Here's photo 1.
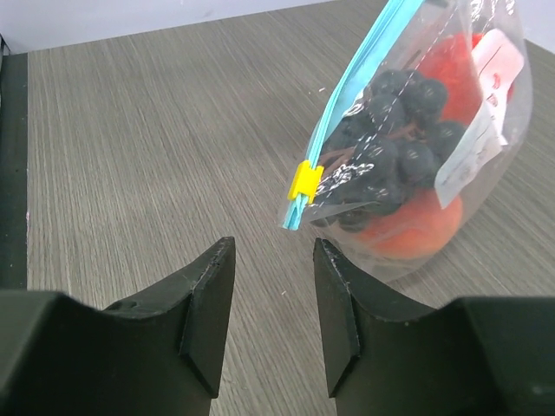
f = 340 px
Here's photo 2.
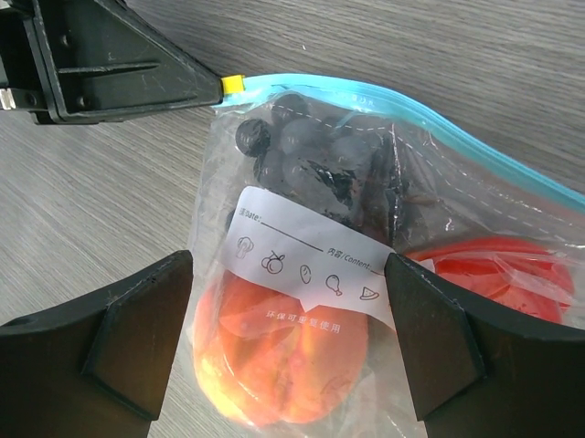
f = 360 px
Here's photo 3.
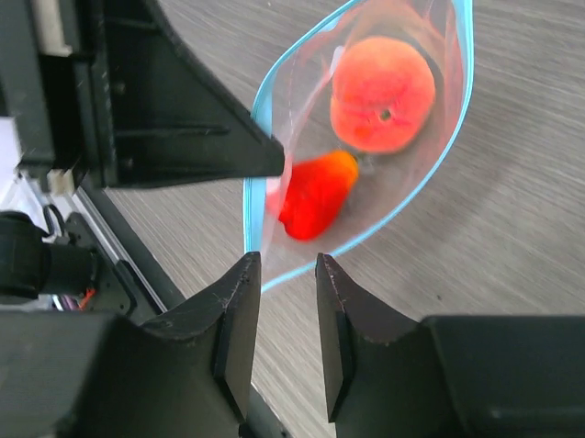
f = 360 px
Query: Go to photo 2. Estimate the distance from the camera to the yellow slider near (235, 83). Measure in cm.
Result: 18.6
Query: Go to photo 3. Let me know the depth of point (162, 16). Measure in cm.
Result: 12.5
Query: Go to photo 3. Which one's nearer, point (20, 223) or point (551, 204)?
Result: point (551, 204)
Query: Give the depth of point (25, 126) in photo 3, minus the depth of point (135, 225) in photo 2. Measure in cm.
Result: -16.0
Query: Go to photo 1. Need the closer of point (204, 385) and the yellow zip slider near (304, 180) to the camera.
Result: point (204, 385)
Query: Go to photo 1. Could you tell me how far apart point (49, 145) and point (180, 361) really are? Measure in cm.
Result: 36.8
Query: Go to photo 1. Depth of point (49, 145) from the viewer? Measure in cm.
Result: 34.9
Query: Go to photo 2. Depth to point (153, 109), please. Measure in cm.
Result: 18.7
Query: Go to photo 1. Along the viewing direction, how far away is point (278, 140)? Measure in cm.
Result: 36.0
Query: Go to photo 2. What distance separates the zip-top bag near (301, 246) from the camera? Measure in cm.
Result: 13.4
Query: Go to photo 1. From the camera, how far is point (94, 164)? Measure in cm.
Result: 33.3
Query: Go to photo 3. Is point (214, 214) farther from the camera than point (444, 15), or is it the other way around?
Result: point (214, 214)
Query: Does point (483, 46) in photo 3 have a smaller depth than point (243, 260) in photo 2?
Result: No
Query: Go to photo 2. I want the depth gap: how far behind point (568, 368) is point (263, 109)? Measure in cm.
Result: 11.8
